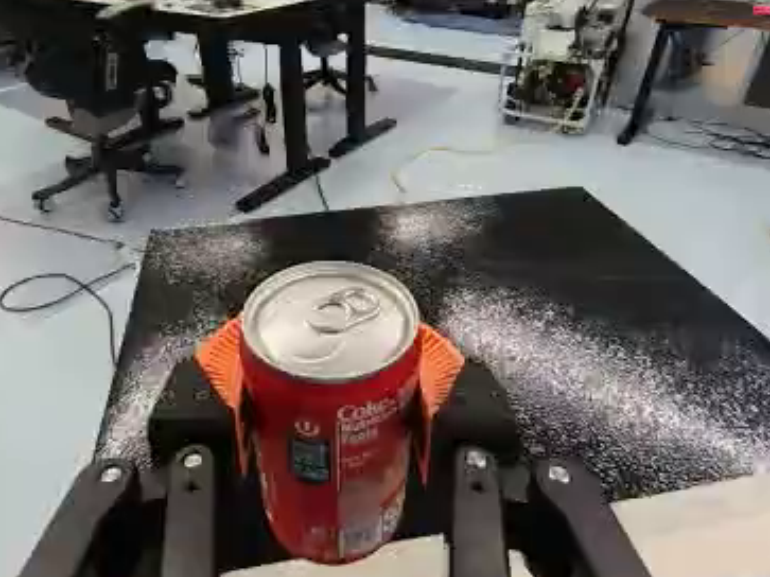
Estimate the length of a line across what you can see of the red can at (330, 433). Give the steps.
True size ≈ 11.5 cm
Edges: (330, 261), (330, 563)
Size in the image = 563 - 261 = 302 px
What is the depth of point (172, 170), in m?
2.304
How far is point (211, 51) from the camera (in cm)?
325.1
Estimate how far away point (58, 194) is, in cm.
230.2
